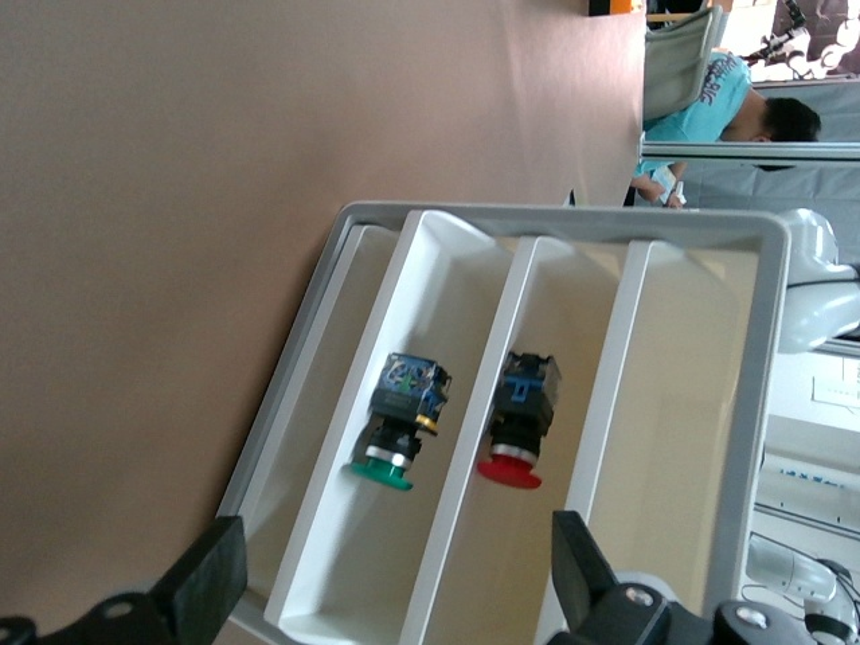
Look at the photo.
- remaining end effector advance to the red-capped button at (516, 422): 14 centimeters
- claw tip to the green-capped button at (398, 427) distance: 15 centimeters
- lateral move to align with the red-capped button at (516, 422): 6 centimeters to the right
